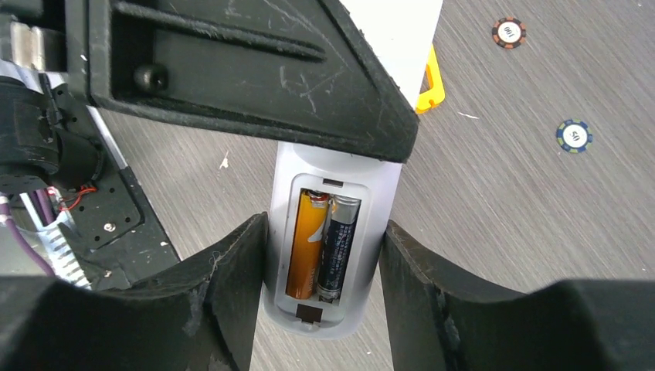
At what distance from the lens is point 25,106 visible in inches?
11.07

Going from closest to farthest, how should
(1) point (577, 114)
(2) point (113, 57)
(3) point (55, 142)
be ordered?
(2) point (113, 57), (3) point (55, 142), (1) point (577, 114)

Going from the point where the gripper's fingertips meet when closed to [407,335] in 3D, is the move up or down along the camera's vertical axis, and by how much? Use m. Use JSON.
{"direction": "down", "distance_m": 0.026}

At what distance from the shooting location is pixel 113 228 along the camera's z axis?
1.241 feet

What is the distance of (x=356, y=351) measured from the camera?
0.364 m

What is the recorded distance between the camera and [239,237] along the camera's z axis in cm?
11.4

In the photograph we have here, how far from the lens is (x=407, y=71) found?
10.4 centimetres

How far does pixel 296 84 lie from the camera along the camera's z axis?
92mm

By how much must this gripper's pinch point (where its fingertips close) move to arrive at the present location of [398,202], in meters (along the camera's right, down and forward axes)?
(0.083, 0.002, 0.233)

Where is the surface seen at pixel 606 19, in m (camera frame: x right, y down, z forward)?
(0.338, -0.203, 0.403)

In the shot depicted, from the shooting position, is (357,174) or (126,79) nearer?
(126,79)

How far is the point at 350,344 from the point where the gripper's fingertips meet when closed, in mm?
267

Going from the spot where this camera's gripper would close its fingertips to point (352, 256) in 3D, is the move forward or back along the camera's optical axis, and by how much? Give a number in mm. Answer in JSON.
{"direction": "back", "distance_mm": 25}

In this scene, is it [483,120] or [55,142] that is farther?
[483,120]

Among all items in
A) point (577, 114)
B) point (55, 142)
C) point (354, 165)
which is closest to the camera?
point (354, 165)

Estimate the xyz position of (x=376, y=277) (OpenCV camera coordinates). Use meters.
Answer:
(0.051, 0.097, 0.359)

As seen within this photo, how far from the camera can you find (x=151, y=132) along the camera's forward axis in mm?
401

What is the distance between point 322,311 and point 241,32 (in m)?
0.101

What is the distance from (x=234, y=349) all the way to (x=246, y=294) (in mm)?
18

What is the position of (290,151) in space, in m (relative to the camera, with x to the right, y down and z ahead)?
(-0.013, -0.012, 0.116)

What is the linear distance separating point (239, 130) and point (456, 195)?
338 millimetres

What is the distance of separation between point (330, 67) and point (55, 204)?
1.447ft

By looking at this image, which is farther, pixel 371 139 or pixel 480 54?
pixel 480 54

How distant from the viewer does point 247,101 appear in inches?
3.67

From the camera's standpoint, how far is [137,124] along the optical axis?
0.403 meters

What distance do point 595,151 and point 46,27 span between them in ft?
1.591

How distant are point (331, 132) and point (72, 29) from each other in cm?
6.6
